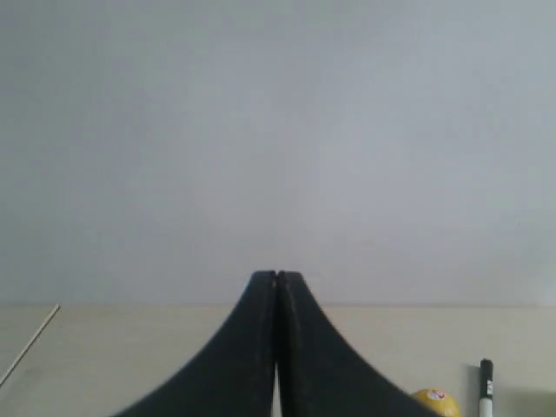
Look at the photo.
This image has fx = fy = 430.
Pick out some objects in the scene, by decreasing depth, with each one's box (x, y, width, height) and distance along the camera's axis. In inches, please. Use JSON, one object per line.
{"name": "black and white marker", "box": [479, 359, 14, 58], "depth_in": 23.4}
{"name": "yellow fruit", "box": [412, 388, 48, 29], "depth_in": 18.9}

